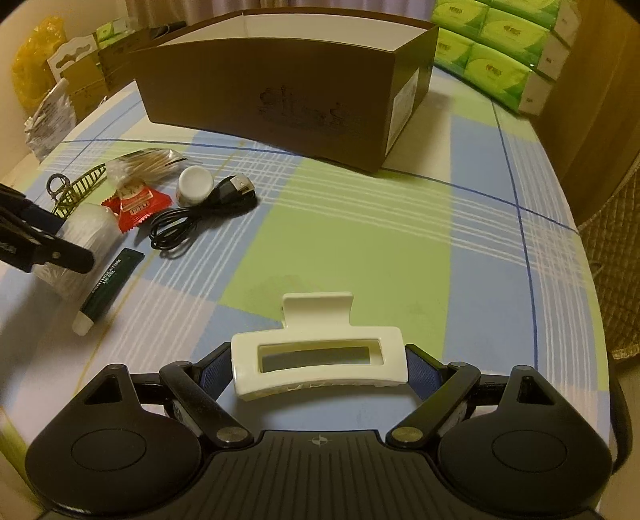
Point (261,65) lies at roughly 208 millimetres from the camera.
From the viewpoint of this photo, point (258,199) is 246 millimetres away.
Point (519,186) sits 261 millimetres from the camera.
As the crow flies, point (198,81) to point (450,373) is 335 millimetres.
